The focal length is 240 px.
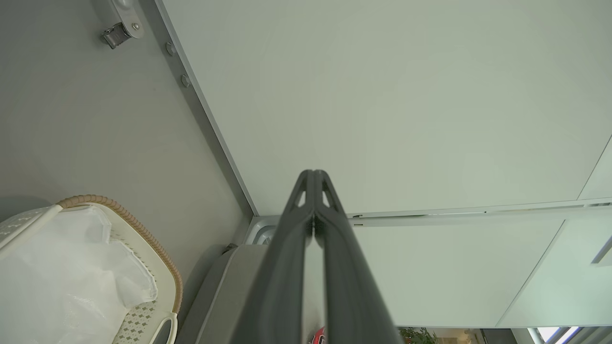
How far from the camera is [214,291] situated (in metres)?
0.610

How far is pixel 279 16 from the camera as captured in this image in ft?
1.732

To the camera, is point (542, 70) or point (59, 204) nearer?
point (59, 204)

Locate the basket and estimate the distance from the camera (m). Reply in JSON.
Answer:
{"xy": [158, 267], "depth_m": 0.426}

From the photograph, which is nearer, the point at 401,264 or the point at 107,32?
the point at 107,32

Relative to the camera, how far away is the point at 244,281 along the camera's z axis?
61.2 cm

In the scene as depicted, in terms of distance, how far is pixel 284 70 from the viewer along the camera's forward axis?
1.975ft

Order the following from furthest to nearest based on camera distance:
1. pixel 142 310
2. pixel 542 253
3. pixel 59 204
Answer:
pixel 542 253 > pixel 142 310 > pixel 59 204

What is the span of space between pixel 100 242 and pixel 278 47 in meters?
0.536

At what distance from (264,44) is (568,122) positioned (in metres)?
0.797

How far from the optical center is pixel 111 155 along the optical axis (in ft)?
1.569

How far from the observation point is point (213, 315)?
55.4 cm

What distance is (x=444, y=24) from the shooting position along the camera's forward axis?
0.490 m

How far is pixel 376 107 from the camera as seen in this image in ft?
2.063

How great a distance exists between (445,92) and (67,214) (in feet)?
2.517

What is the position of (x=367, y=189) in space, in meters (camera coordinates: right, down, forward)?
(0.210, 0.086, 0.809)

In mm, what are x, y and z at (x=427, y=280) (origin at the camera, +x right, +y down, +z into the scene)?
(554, 532, 1058)

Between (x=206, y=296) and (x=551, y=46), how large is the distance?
1.015 m
